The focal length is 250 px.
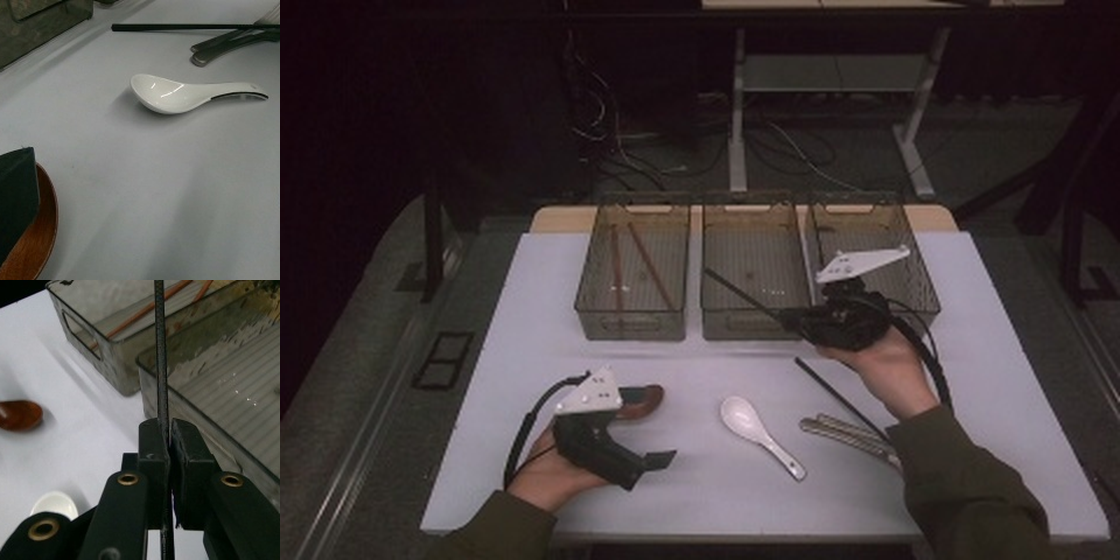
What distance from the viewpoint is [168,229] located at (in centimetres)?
14.0

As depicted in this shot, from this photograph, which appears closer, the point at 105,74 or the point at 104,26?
the point at 105,74

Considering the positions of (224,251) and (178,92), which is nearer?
(224,251)

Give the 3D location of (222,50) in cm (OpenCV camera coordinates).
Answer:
(8.9, -9.6, 27.3)

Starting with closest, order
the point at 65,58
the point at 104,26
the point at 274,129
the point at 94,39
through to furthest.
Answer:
the point at 274,129
the point at 65,58
the point at 94,39
the point at 104,26

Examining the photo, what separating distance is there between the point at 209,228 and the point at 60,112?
12.8 centimetres

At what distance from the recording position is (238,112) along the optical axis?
0.215 m

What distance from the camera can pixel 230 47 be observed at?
28.1 cm

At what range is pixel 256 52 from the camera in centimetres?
28.9

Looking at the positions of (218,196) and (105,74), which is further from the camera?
(105,74)

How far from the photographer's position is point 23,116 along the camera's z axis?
7.05 inches

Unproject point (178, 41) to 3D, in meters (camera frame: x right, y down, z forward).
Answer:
(0.042, -0.110, 0.281)

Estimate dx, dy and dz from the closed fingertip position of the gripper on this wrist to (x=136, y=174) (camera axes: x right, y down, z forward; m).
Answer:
(-0.012, 0.015, 0.048)

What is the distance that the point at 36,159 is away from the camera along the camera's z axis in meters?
0.158

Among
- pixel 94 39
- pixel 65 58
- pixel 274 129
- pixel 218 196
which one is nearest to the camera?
pixel 218 196

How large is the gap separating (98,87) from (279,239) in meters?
0.167

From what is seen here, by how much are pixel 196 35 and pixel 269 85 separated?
0.337 ft

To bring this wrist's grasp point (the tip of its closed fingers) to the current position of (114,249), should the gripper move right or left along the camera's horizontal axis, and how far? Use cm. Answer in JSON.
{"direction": "left", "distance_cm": 2.2}

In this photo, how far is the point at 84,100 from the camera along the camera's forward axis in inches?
7.79

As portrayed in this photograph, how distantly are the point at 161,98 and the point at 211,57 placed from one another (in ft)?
0.346

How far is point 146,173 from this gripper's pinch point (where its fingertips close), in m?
0.052

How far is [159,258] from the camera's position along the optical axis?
0.425 feet

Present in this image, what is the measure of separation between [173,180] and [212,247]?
4.5 centimetres

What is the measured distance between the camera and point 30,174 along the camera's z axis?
7.6 centimetres

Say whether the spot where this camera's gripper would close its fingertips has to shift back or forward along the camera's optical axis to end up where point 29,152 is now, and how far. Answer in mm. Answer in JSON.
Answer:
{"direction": "back", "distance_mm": 36}

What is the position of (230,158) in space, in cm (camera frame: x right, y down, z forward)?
(6.4, 1.3, 18.1)
